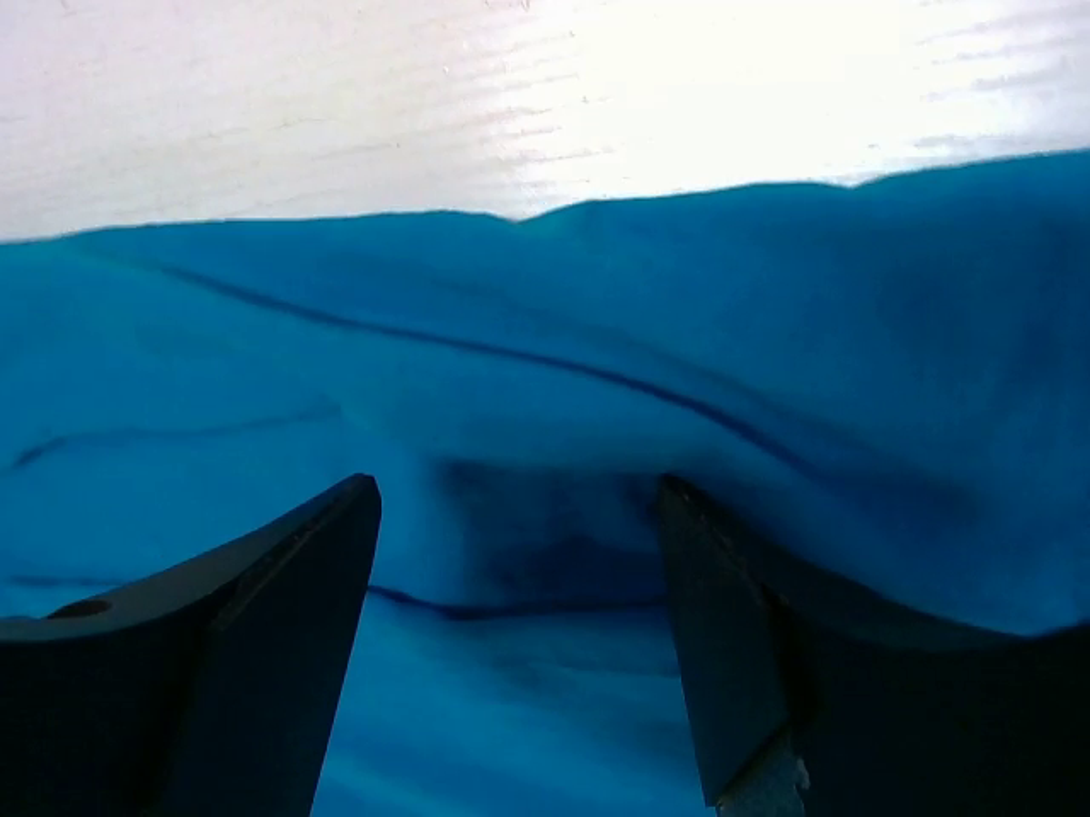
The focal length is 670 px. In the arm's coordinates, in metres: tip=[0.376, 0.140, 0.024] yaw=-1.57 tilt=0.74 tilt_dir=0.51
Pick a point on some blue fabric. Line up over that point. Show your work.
Blue fabric: pixel (857, 361)
Where the gripper would land: (534, 479)
Error right in the image ≈ 0.066 m
Error up in the image ≈ 0.034 m
Image right, in the arm's axes = (cos(yaw), sin(yaw)) = (cos(-1.57), sin(-1.57)) = (0.001, -1.000)
Image up, in the arm's axes = (-sin(yaw), cos(yaw)) = (1.000, 0.001)
Move = error right × image right + error up × image up = 0.066 × (0.001, -1.000) + 0.034 × (1.000, 0.001) = (0.034, -0.066) m
New position = tip + move = (0.376, 0.140) + (0.034, -0.066) = (0.410, 0.074) m
Length of the move = √(0.034² + (-0.066)²) = 0.074 m
Lined up already (within 0.02 m)? 0.074 ≥ 0.02, so no
